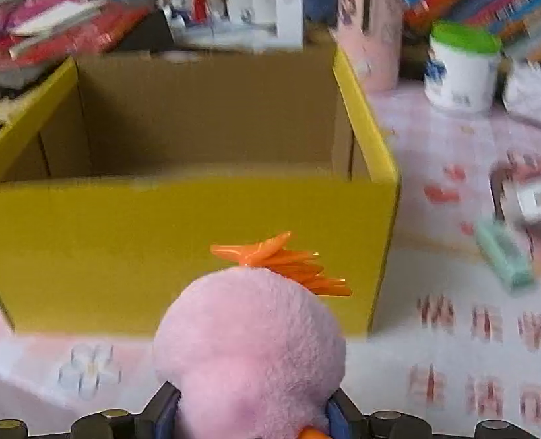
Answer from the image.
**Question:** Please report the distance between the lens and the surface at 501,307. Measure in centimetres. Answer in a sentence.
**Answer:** Along the camera's viewing axis, the surface at 501,307 is 33.4 cm out.

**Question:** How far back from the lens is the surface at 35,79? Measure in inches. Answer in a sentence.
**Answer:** The camera is separated from the surface at 35,79 by 25.2 in.

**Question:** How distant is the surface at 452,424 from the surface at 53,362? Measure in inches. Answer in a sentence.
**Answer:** Between the surface at 53,362 and the surface at 452,424, the distance is 10.0 in.

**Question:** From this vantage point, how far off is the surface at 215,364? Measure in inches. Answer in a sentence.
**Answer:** From the viewpoint of this photo, the surface at 215,364 is 4.6 in away.

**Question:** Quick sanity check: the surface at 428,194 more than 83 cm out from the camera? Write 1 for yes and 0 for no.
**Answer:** 0

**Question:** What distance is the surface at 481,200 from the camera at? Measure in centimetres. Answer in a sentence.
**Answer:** Measured from the camera, the surface at 481,200 is 44.6 cm away.

